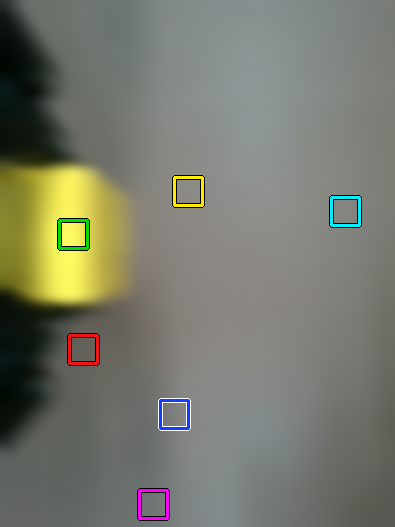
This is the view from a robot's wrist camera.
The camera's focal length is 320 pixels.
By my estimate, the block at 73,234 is 11.2 centimeters from the camera.
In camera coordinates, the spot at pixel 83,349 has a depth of 22.4 centimeters.
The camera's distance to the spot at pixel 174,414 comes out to 22.0 centimeters.
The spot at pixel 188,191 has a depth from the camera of 22.4 centimeters.
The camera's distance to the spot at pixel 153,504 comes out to 21.9 centimeters.
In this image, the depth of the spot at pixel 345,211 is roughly 21.9 centimeters.
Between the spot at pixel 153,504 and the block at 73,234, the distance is 20.7 centimeters.
